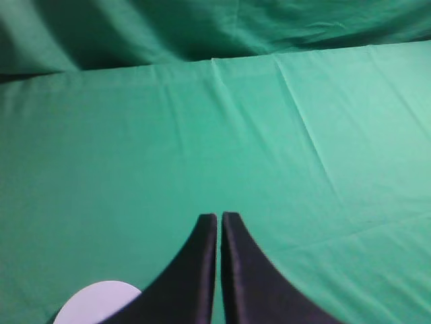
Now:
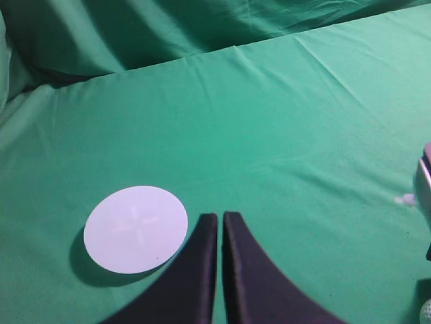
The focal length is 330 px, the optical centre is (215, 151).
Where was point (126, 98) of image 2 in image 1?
[82, 125]
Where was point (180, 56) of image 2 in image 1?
[148, 61]
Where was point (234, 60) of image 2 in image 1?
[209, 84]
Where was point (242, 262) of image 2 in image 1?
on the gripper
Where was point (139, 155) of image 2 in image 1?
[102, 224]
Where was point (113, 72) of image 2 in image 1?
[63, 71]
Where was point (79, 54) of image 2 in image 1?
[19, 51]
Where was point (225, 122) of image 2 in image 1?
[197, 185]
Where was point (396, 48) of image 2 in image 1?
[372, 106]
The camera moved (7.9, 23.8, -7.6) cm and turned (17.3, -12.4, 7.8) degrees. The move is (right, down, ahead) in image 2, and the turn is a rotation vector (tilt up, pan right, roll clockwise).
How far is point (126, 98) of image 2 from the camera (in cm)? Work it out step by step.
Match in image 1: (82, 125)
Lens distortion: small
Corrected for the turn = (82, 125) rotated by (-17.3, 12.4, -7.8) degrees = (162, 238)
Shift in y = 238 - 98 = 140 px
Pixels from centre = 238 - 151 = 87 px
Depth = (focal length · move down - pixels from centre · move ahead) / shift = (330 · 23.8 - 87 · (-7.6)) / 140 = (7854 - (-661.2)) / 140 = 8515.2 / 140 = 60.8 cm
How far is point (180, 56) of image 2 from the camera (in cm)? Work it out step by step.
Match in image 1: (148, 61)
Lens distortion: small
Corrected for the turn = (148, 61) rotated by (-17.3, 12.4, -7.8) degrees = (217, 168)
Shift in y = 168 - 56 = 112 px
Pixels from centre = 168 - 151 = 17 px
Depth = (focal length · move down - pixels from centre · move ahead) / shift = (330 · 23.8 - 17 · (-7.6)) / 112 = (7854 - (-129.2)) / 112 = 7983.2 / 112 = 71.3 cm
